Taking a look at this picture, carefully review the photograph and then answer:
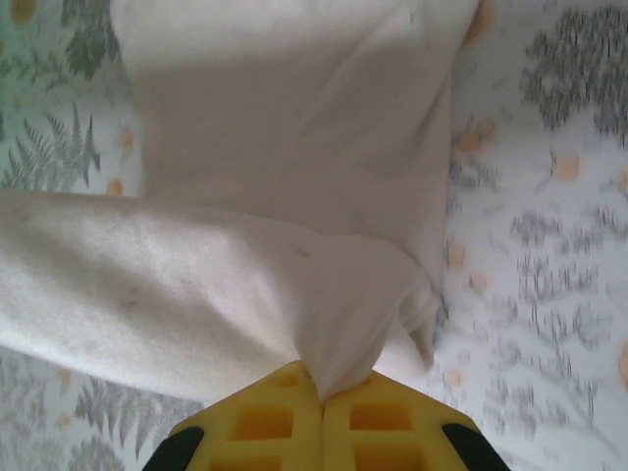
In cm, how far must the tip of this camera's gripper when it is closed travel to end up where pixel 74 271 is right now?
8.3

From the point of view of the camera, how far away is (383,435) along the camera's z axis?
0.061 m

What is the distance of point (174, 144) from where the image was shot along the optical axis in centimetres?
27.5

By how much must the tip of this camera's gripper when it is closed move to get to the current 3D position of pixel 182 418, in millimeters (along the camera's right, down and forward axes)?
(-104, 105, 197)

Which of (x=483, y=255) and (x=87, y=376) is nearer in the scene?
(x=483, y=255)

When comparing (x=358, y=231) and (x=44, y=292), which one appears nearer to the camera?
(x=44, y=292)

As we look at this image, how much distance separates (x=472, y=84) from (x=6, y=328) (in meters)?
0.230

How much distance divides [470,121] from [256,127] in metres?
0.130

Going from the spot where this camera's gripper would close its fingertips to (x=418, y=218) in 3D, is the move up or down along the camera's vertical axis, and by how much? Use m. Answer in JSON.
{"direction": "up", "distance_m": 0.045}

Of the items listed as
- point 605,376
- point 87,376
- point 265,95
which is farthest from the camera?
point 87,376

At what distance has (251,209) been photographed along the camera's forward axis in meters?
0.245

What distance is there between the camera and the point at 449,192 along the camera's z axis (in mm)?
211

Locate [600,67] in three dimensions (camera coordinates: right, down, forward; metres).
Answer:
(0.136, -0.081, 0.182)

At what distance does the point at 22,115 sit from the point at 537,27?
1.431ft

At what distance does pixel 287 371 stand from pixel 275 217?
160mm

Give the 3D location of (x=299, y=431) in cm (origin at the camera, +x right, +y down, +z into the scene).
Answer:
(-0.3, 3.2, 6.2)

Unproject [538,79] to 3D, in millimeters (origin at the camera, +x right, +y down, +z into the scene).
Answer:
(112, -79, 193)

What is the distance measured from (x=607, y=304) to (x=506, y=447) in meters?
0.091

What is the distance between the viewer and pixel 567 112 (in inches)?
7.39

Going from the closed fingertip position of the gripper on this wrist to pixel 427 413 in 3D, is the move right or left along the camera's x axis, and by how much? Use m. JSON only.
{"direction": "right", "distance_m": 0.018}

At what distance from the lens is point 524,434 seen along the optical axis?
198mm

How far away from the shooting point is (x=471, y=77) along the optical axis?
0.205m

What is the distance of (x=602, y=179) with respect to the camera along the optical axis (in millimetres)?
182

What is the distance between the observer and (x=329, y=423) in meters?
0.064

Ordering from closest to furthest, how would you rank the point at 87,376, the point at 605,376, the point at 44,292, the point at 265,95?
the point at 44,292, the point at 605,376, the point at 265,95, the point at 87,376

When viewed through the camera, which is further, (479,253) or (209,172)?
(209,172)
